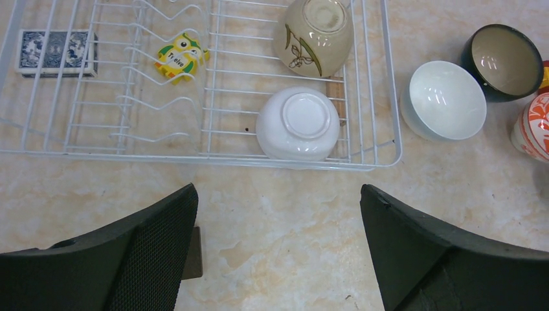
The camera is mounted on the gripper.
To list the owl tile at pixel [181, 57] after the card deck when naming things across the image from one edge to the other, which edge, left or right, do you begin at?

Left.

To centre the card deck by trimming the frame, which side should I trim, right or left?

Right.

